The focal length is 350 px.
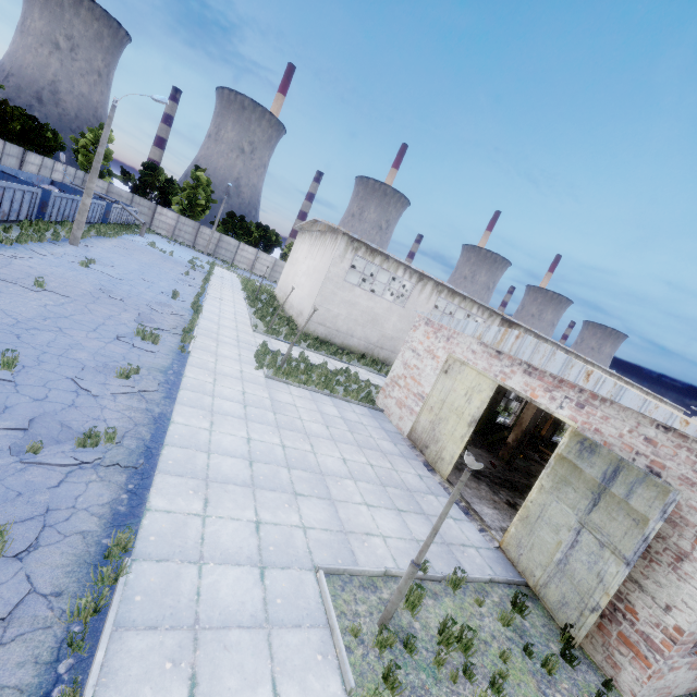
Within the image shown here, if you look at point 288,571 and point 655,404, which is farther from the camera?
point 655,404

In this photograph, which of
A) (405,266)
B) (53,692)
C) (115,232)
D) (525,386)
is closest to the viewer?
(53,692)

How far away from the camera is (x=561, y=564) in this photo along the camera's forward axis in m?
7.97

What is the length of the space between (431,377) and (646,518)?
8.37 m

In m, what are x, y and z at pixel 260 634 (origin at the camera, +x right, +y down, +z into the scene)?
(-1.23, 4.01, 4.89)

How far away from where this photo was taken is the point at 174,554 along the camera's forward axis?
17.9 feet

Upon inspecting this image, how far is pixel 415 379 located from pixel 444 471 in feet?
14.3

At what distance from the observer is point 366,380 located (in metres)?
20.0

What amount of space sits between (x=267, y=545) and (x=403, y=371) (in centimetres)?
1117

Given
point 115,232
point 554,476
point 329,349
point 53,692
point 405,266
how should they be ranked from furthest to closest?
point 115,232, point 405,266, point 329,349, point 554,476, point 53,692

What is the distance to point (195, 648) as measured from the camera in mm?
4391

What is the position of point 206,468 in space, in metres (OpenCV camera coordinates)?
(-3.11, 2.63, 7.62)

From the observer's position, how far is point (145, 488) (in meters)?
6.41

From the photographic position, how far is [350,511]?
27.6 ft

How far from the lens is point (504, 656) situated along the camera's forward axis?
623 centimetres

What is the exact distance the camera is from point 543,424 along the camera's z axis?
22.1 m

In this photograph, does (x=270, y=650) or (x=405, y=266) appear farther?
(x=405, y=266)

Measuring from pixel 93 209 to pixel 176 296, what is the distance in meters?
19.3

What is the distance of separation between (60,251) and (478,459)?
24.4 m

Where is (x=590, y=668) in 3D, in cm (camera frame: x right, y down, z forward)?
(486, 641, 698)

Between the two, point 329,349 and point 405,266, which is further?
point 405,266

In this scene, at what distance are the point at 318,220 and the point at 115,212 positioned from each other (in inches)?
895

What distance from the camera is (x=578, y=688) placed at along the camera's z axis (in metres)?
6.38
